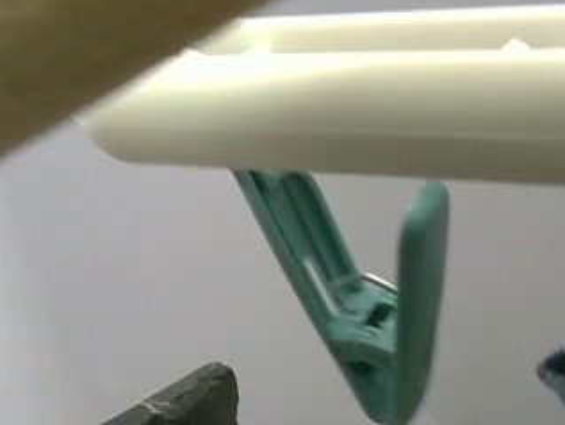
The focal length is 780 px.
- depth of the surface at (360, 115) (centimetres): 9.4
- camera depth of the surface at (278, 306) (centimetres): 70.7
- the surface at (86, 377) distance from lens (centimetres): 61.0
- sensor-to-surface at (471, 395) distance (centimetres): 72.6
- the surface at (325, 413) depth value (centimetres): 72.3
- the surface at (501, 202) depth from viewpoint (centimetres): 55.7
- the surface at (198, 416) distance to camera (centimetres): 12.7
